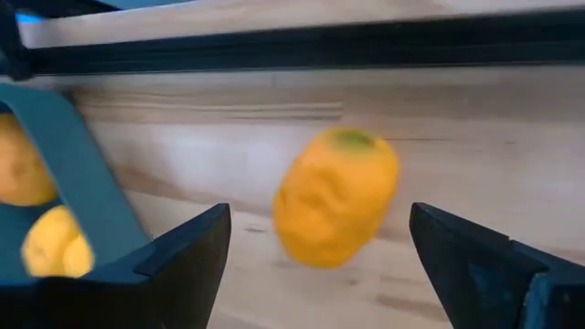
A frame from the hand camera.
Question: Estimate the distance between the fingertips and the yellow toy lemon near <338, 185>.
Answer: It measures 2.3 centimetres.

